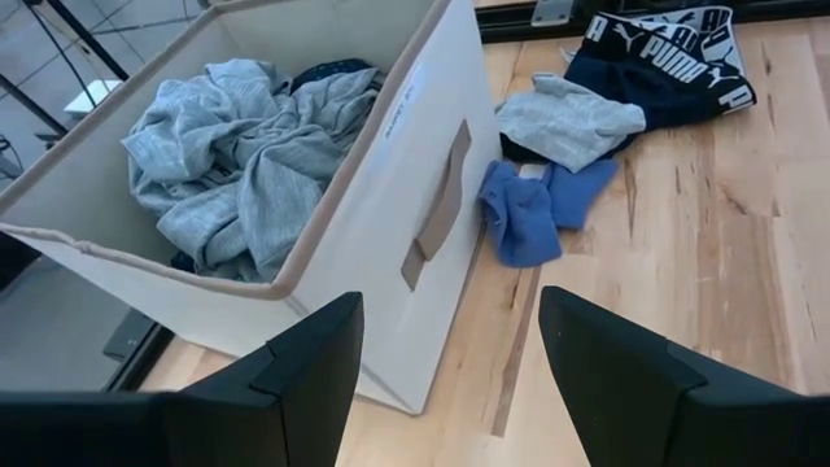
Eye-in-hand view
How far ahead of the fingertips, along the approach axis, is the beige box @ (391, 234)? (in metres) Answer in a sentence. Depth-wise, along the approach, the beige box @ (391, 234) lies in front of the fingers by 0.140 metres.
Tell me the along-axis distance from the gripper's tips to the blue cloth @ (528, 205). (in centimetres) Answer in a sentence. To be level with the blue cloth @ (528, 205), the gripper must still advance 27.5 centimetres.
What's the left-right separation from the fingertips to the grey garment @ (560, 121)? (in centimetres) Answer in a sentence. The horizontal offset in the image from the tool tip to the grey garment @ (560, 121) is 13.8 centimetres right.
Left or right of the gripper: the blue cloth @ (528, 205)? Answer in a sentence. To bring the tool in line with the blue cloth @ (528, 205), nudge it right.
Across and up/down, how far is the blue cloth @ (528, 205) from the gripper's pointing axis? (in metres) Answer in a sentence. To line the gripper up with the blue cloth @ (528, 205) in its own frame, it should move 0.089 metres right and 0.047 metres down.
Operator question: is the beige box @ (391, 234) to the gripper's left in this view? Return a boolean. true
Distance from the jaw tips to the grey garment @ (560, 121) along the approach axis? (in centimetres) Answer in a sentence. The remaining forward travel before the fingers are even with the grey garment @ (560, 121) is 35.9 centimetres.
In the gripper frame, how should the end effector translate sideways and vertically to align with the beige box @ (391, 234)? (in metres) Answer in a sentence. The alignment correction needed for the beige box @ (391, 234) in the end effector's frame is 0.027 metres left and 0.028 metres down.
